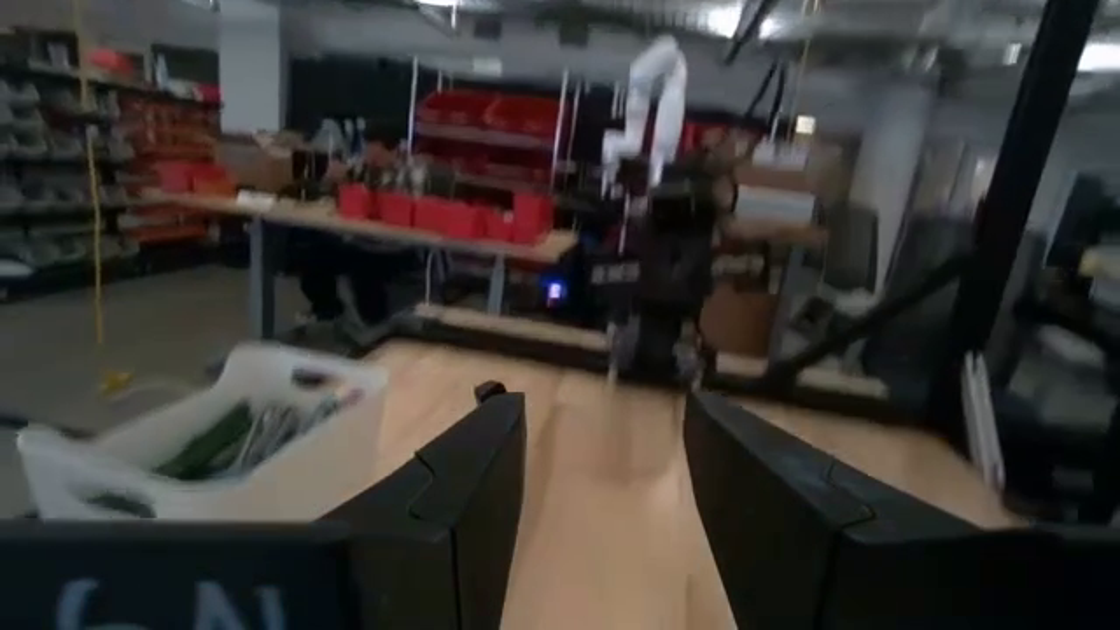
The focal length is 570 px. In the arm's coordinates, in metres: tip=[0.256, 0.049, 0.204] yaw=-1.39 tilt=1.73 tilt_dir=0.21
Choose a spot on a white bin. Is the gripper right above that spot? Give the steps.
White bin: pixel (317, 473)
Where the gripper would land: below the picture
Gap right in the picture ≈ -0.156 m
Gap up in the picture ≈ 0.247 m
Picture right, in the arm's axes = (cos(yaw), sin(yaw)) = (cos(-1.39), sin(-1.39)) = (0.180, -0.984)
Picture up, in the arm's axes = (-sin(yaw), cos(yaw)) = (0.984, 0.180)
Move = gap right × picture right + gap up × picture up = -0.156 × (0.180, -0.984) + 0.247 × (0.984, 0.180) = (0.215, 0.198) m
Target = tip + move = (0.256, 0.049) + (0.215, 0.198) = (0.471, 0.247) m
Distance to move = √(0.215² + 0.198²) = 0.292 m
Lined up (within 0.02 m)? 0.292 ≥ 0.02, so no
